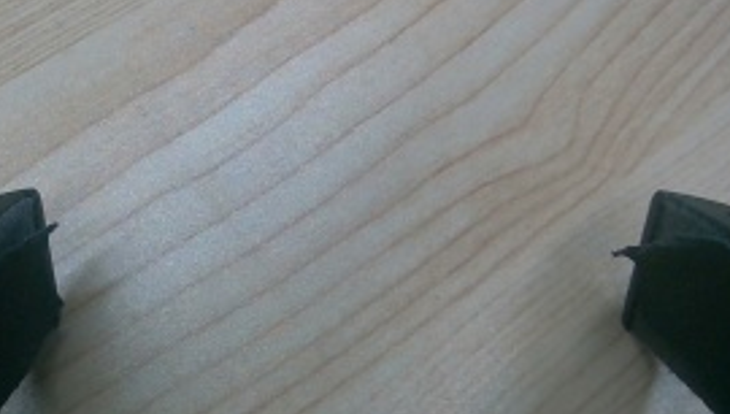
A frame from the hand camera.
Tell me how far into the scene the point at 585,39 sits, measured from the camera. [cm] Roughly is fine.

The camera is 13 centimeters from the point at 585,39.

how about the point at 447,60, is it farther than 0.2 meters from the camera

no

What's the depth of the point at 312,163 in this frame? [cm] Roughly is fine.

11 centimeters or so.

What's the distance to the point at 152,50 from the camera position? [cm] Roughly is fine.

It's roughly 11 centimeters from the lens.

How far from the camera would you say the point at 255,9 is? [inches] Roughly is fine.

Somewhere near 5 inches.

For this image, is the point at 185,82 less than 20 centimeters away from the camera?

yes

